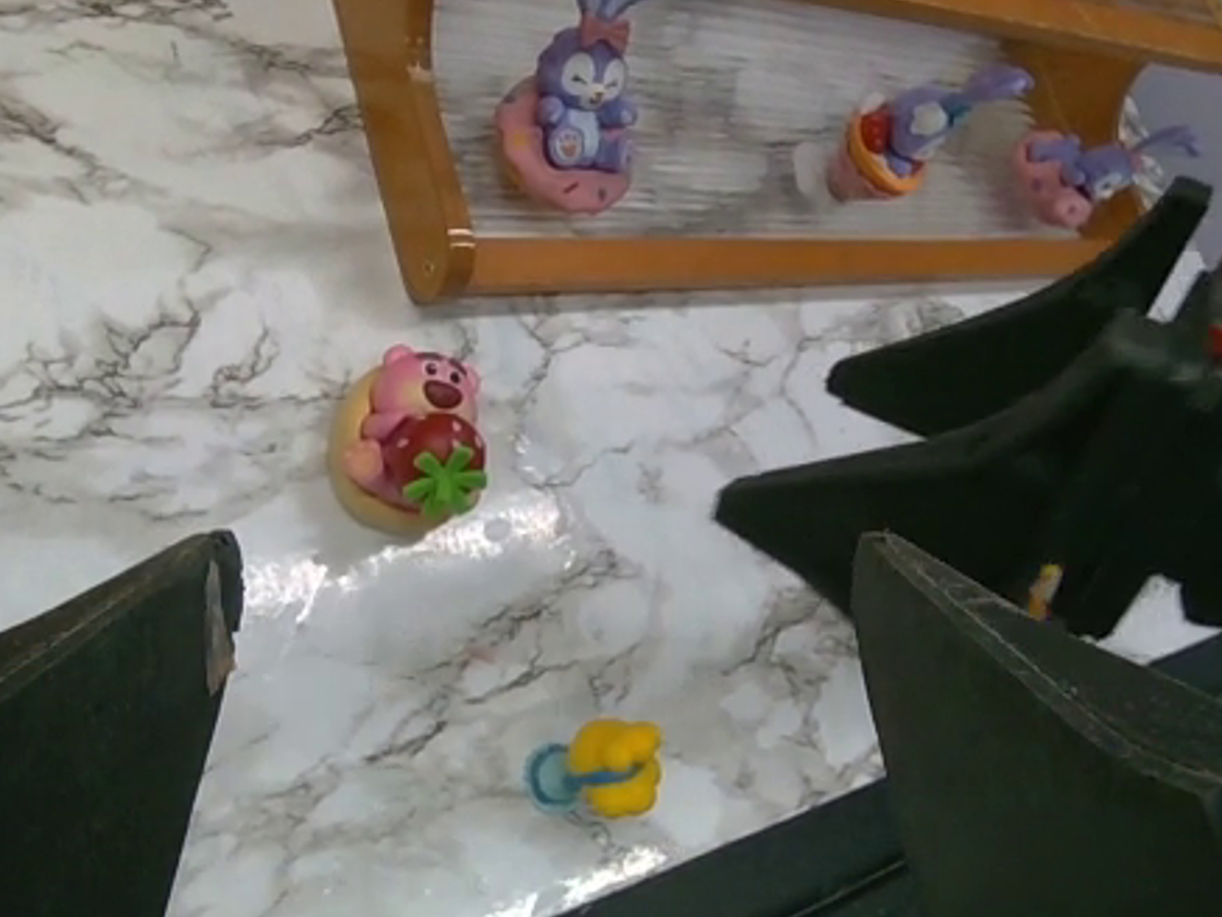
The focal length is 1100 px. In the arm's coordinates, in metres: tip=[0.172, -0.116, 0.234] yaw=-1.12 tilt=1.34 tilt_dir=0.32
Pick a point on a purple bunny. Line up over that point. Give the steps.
Purple bunny: pixel (585, 102)
Where the gripper would land: (186, 756)
Offset right in the picture ≈ 0.102 m
Offset up in the picture ≈ 0.248 m
Picture right, in the arm's axes = (cos(yaw), sin(yaw)) = (cos(-1.12), sin(-1.12)) = (0.436, -0.900)
Picture up, in the arm's axes = (-sin(yaw), cos(yaw)) = (0.900, 0.436)
Move = offset right × picture right + offset up × picture up = 0.102 × (0.436, -0.900) + 0.248 × (0.900, 0.436) = (0.268, 0.016) m
Target = tip + move = (0.172, -0.116) + (0.268, 0.016) = (0.440, -0.100) m
Length of the move = √(0.268² + 0.016²) = 0.268 m
Lined up to begin with (within 0.02 m)? 0.268 ≥ 0.02, so no
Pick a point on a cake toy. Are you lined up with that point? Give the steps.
Cake toy: pixel (404, 448)
Where the gripper would land: (186, 756)
Offset right in the picture ≈ 0.044 m
Offset up in the picture ≈ 0.093 m
Picture right, in the arm's axes = (cos(yaw), sin(yaw)) = (cos(-1.12), sin(-1.12)) = (0.436, -0.900)
Picture up, in the arm's axes = (-sin(yaw), cos(yaw)) = (0.900, 0.436)
Move = offset right × picture right + offset up × picture up = 0.044 × (0.436, -0.900) + 0.093 × (0.900, 0.436) = (0.103, 0.001) m
Target = tip + move = (0.172, -0.116) + (0.103, 0.001) = (0.275, -0.115) m
Length of the move = √(0.103² + 0.001²) = 0.103 m
Lined up (within 0.02 m)? 0.103 ≥ 0.02, so no
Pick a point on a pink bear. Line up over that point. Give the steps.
Pink bear: pixel (418, 381)
Where the gripper would land: (186, 756)
Offset right in the picture ≈ 0.050 m
Offset up in the picture ≈ 0.121 m
Picture right, in the arm's axes = (cos(yaw), sin(yaw)) = (cos(-1.12), sin(-1.12)) = (0.436, -0.900)
Picture up, in the arm's axes = (-sin(yaw), cos(yaw)) = (0.900, 0.436)
Move = offset right × picture right + offset up × picture up = 0.050 × (0.436, -0.900) + 0.121 × (0.900, 0.436) = (0.131, 0.008) m
Target = tip + move = (0.172, -0.116) + (0.131, 0.008) = (0.303, -0.108) m
Length of the move = √(0.131² + 0.008²) = 0.131 m
Lined up to begin with (within 0.02 m)? 0.131 ≥ 0.02, so no
